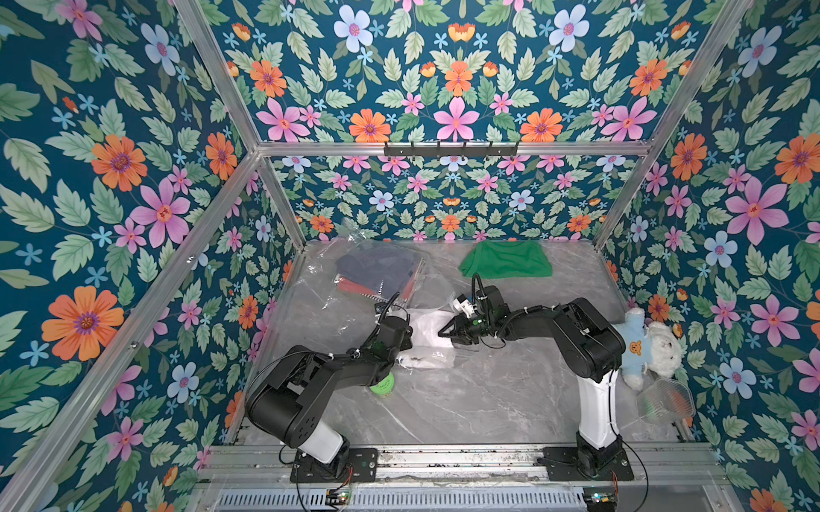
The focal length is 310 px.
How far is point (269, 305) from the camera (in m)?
1.063
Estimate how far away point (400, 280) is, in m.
0.987
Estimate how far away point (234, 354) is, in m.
0.886
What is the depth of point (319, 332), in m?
0.994
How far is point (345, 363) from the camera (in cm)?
56.0
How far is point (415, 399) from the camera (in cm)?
85.7
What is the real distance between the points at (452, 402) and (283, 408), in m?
0.506
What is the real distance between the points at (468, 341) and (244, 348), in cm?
66.5
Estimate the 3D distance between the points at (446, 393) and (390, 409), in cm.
15.6
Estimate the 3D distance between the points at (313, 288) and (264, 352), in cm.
25.1
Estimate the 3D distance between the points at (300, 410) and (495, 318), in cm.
52.1
